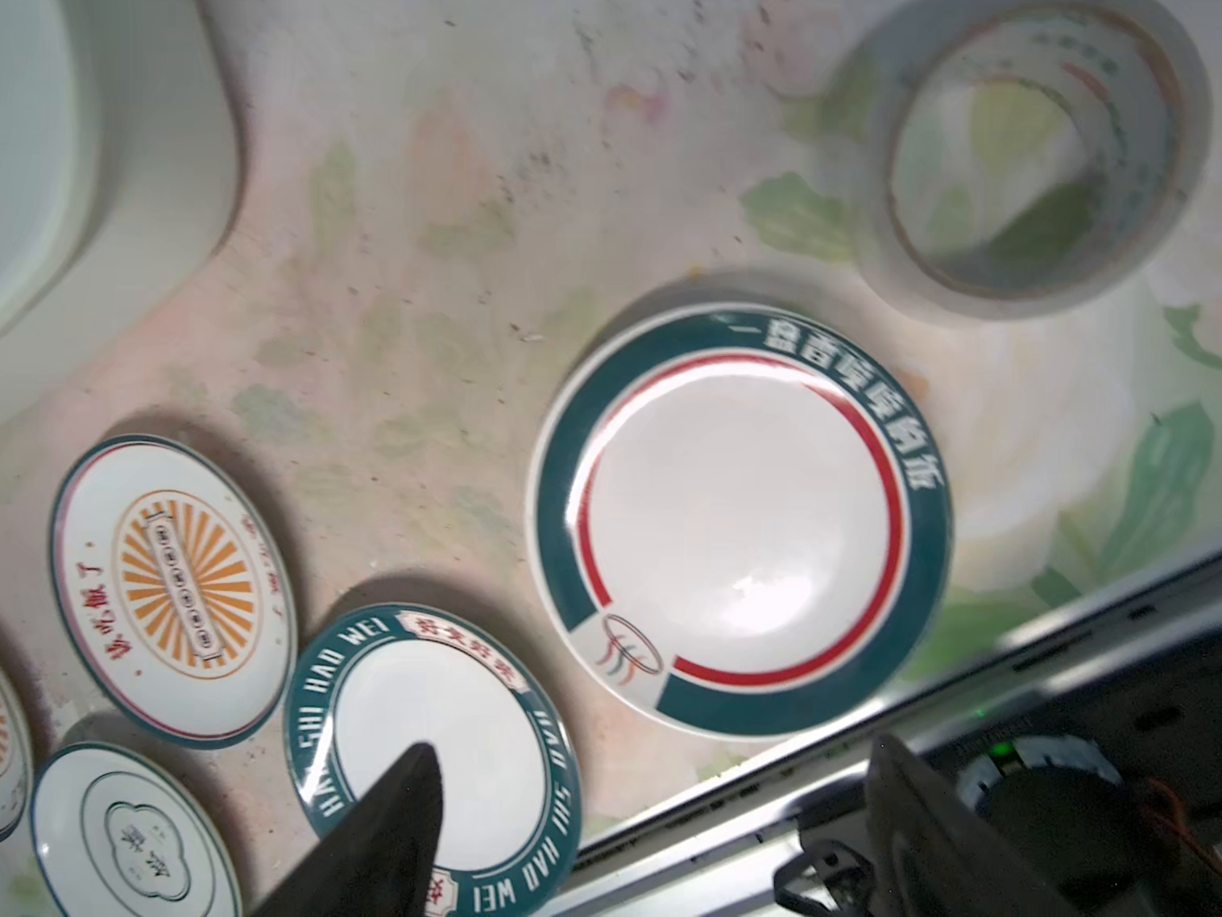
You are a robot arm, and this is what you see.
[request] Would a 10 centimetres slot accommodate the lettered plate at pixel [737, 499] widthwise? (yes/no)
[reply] no
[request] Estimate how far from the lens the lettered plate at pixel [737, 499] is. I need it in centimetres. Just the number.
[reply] 24.7
